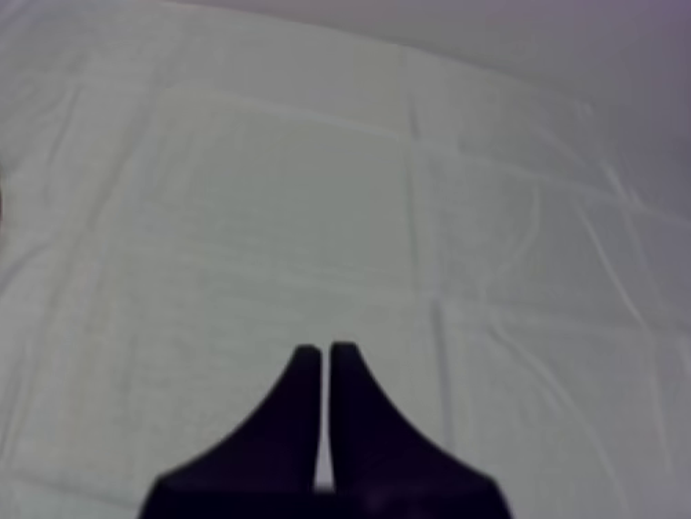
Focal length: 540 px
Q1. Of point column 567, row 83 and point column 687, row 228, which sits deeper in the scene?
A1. Point column 567, row 83.

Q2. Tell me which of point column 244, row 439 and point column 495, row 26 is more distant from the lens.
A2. Point column 495, row 26.

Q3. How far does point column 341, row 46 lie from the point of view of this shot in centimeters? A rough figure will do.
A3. 57 cm.

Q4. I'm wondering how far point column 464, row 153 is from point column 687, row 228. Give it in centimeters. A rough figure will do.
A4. 28 cm.

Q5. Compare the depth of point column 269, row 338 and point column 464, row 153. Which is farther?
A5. Point column 464, row 153.

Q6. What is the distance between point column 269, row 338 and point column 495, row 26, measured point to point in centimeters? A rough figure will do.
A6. 49 cm.

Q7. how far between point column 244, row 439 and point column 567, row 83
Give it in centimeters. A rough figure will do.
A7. 68 cm.

